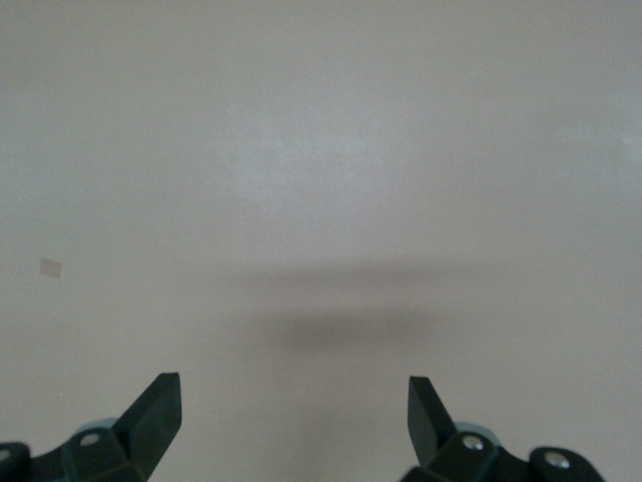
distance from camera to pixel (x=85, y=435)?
0.109 meters from the camera.
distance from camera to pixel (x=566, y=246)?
0.558 meters from the camera.
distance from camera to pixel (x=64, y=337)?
0.573 meters from the camera.
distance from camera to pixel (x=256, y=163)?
0.546 meters from the camera.
